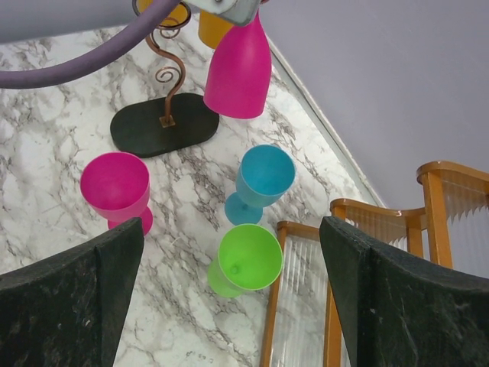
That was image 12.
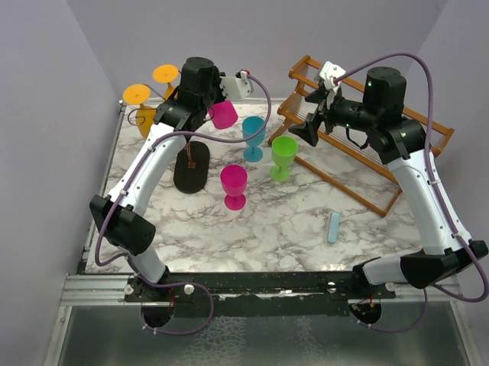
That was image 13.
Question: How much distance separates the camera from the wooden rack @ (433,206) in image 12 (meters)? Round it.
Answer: 0.31

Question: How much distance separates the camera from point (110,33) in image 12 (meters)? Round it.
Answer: 0.70

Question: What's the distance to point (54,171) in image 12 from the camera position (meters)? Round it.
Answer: 0.53

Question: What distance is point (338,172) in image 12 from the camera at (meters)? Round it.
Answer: 0.67

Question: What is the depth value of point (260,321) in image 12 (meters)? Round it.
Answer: 0.50

